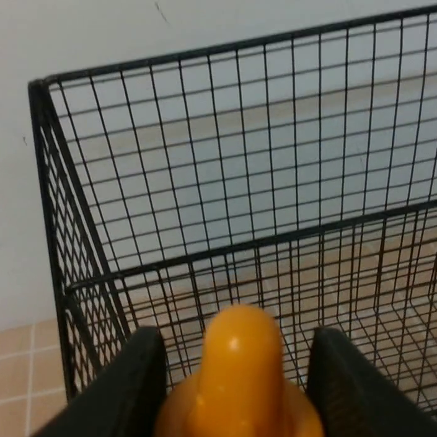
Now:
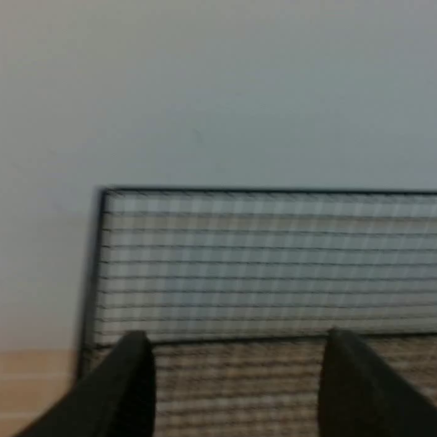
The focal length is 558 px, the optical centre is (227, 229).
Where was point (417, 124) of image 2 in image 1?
out of view
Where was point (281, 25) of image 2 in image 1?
out of view
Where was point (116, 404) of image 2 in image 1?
on the gripper
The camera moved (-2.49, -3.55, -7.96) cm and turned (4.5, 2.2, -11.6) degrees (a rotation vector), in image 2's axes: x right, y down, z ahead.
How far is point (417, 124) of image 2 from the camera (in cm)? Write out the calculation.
Match in image 1: out of view, so can't triangulate
Estimated depth: about 42.7 cm
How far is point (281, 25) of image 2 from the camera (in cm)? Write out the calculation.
Match in image 1: out of view, so can't triangulate
Estimated depth: about 37.2 cm
